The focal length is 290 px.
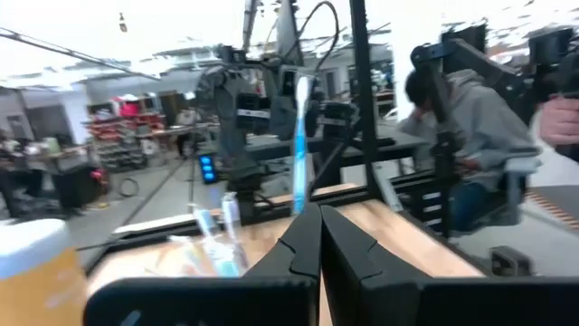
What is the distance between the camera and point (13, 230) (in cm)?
31.0

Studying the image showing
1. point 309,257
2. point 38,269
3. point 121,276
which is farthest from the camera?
point 121,276

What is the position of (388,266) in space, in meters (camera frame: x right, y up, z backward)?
(0.021, -0.022, -0.062)

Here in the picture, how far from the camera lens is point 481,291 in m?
0.035

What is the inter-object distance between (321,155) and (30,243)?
2.181ft

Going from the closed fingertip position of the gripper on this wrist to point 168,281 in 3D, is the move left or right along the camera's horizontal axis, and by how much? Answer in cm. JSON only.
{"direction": "left", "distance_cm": 2.5}

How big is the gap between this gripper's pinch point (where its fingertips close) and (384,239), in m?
0.490

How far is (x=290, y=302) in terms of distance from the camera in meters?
0.035

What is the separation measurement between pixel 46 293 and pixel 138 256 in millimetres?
344

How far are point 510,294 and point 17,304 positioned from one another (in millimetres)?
390

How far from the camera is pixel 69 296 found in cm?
30.6

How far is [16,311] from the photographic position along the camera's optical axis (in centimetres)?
27.4

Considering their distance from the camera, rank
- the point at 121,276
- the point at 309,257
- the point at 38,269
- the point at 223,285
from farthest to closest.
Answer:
the point at 121,276 → the point at 38,269 → the point at 309,257 → the point at 223,285

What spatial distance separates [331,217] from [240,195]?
2.096ft

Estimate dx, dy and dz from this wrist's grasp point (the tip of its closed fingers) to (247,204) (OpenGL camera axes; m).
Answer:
(-0.117, -0.076, -0.597)

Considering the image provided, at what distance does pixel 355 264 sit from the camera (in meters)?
0.064

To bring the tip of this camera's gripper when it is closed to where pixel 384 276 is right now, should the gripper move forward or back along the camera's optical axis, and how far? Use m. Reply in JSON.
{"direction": "back", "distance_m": 0.051}

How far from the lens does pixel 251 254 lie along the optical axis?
0.577m

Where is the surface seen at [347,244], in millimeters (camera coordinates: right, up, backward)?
(14, -20, -74)

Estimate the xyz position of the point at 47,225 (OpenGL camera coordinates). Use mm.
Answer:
(-266, -67, -315)

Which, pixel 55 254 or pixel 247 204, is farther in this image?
pixel 247 204

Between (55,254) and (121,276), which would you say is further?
(121,276)

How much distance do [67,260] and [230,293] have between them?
14.49 inches

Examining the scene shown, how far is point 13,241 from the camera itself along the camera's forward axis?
0.931ft

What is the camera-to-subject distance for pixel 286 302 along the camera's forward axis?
35 millimetres

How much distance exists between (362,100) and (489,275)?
1.394 feet

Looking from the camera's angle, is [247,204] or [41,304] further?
[247,204]
